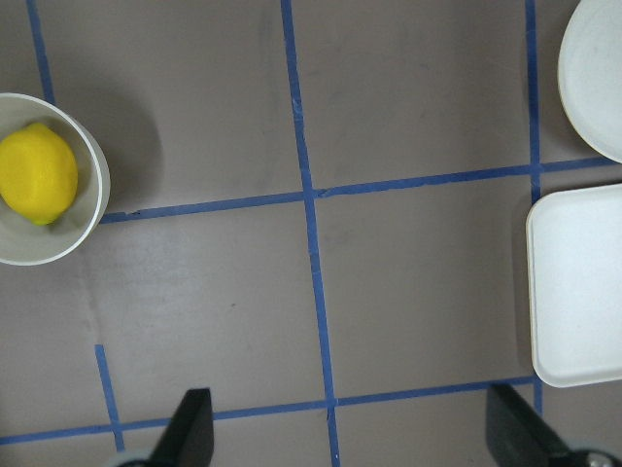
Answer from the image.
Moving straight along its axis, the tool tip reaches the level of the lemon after 0.253m.
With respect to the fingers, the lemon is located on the left.
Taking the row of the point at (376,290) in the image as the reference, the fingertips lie below it.
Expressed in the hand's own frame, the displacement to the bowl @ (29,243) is 0.286m to the left, 0.017m up and 0.277m forward.
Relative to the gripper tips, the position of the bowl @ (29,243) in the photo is higher.
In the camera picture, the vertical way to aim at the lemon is up.
